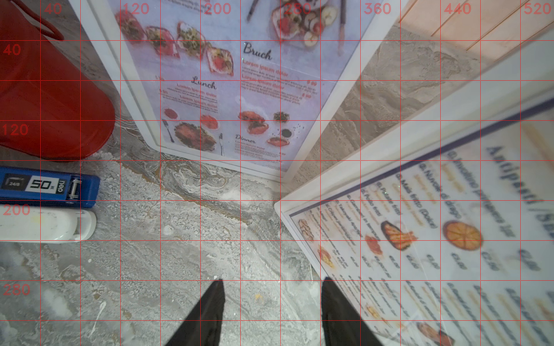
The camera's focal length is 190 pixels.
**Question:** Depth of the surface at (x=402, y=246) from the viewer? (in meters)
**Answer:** 0.125

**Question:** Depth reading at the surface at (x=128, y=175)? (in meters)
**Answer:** 0.215

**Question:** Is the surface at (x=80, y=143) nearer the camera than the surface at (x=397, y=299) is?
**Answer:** no

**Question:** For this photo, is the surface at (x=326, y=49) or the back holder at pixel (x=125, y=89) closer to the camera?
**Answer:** surface at (x=326, y=49)

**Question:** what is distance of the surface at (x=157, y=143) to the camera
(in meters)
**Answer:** 0.208

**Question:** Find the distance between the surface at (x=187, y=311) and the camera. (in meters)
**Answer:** 0.201

